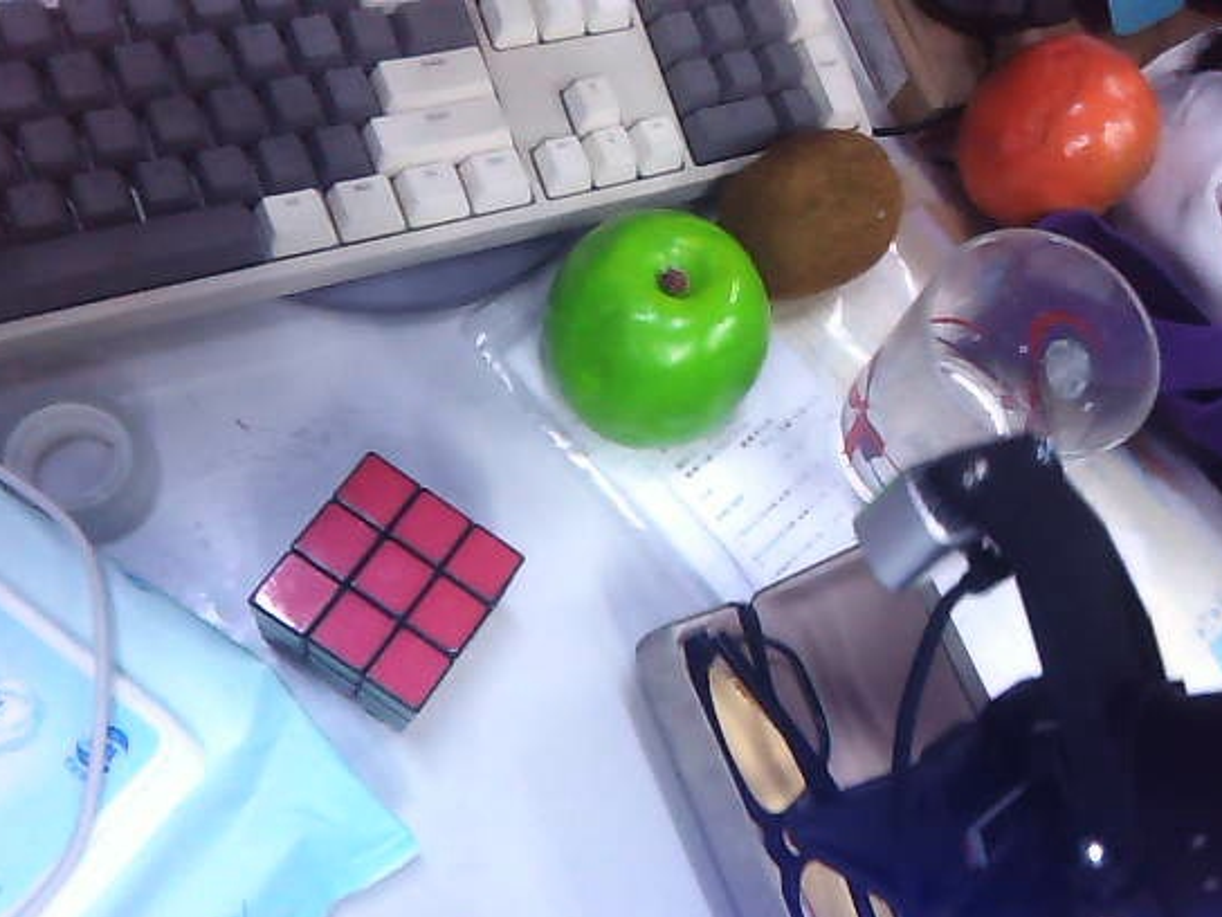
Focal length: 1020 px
If I flick the kiwi sideways toward whichever left-or-right border of the image is farthest, does it go left or right?
Answer: left
If you covered the half of the photo that doesn't show the kiwi, which half would stay visible, left or right?
Answer: right
To get the keyboard @ (102, 167) out of the picture by the shortest sideways route, do I slide it right or left?
Answer: left
